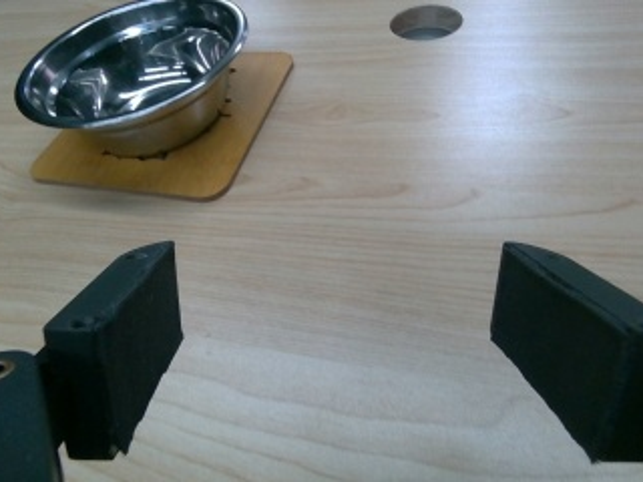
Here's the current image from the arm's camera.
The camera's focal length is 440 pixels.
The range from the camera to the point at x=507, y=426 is 5.9 inches.
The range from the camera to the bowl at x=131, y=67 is 11.2 inches.
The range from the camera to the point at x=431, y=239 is 7.8 inches.
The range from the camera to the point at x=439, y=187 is 8.5 inches.
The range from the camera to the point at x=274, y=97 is 10.8 inches.
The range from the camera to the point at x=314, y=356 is 6.8 inches.
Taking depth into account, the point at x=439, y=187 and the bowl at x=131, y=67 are 8.5 inches apart.
